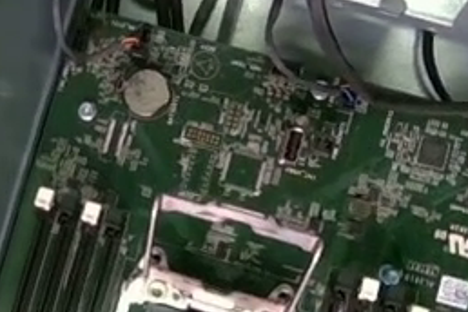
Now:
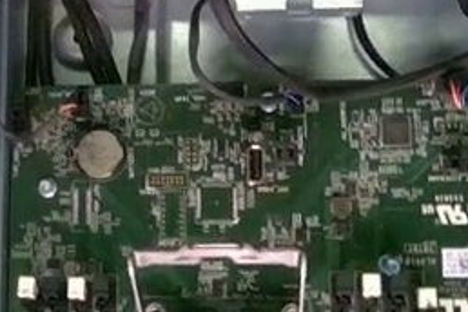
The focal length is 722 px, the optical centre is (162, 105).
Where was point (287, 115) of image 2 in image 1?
[334, 108]
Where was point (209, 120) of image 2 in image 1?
[259, 91]
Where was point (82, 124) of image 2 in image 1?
[137, 60]
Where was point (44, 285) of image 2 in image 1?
[61, 201]
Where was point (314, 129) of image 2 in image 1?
[356, 129]
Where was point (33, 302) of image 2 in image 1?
[46, 213]
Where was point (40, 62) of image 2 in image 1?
out of view
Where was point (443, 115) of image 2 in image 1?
out of view
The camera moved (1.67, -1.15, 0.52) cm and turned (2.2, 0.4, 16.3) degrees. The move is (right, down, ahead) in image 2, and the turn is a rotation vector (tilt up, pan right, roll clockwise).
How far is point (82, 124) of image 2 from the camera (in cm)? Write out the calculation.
In image 1: (137, 60)
Lens distortion: small
Without the rotation = (137, 60) rotated by (-2.2, -0.4, -16.3) degrees = (124, 97)
Disparity in x = 124 - 82 = 42 px
Pixels from centre = 124 - 162 = -38 px
Depth = (focal length · move right - pixels from centre · move ahead) / disparity = (722 · 1.67 - (-38) · 0.52) / 42 = (1205.74 - (-19.76)) / 42 = 1225.5 / 42 = 29.2 cm
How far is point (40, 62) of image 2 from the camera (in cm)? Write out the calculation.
In image 1: out of view, so can't triangulate
Depth ≈ 30.6 cm
